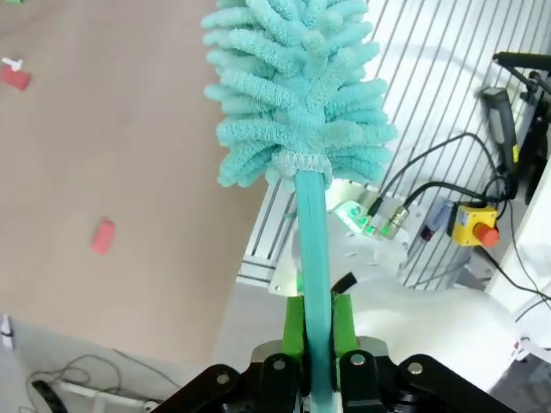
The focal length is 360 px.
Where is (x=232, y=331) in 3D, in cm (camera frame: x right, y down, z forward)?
(-20.4, 57.4, 161.3)

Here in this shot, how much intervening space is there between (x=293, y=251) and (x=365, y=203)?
15.0 cm

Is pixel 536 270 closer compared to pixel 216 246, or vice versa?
pixel 216 246

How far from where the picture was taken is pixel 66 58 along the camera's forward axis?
348mm

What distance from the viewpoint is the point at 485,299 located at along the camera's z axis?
0.310 meters

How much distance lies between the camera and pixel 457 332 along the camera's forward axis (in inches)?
11.58

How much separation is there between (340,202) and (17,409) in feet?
8.019

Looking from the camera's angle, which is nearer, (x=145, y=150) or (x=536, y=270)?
(x=145, y=150)

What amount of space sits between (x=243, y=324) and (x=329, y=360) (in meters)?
1.571

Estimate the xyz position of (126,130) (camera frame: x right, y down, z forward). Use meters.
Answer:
(-0.173, -0.088, 0.393)

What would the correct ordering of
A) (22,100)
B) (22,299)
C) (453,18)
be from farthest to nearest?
1. (453,18)
2. (22,299)
3. (22,100)

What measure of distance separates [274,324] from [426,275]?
104.5 centimetres

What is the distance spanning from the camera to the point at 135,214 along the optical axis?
432 millimetres

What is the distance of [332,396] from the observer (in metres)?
0.119

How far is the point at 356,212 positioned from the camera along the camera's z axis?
1.929ft

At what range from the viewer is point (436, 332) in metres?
0.308

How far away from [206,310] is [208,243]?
0.108 meters

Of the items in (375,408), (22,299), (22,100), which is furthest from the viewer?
(22,299)

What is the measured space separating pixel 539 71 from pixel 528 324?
56.7cm

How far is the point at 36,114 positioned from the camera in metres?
0.364

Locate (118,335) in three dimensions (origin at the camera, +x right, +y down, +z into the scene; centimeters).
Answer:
(-24.0, 19.4, 49.6)

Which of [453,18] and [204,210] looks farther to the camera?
[453,18]

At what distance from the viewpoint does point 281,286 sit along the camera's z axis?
654 millimetres
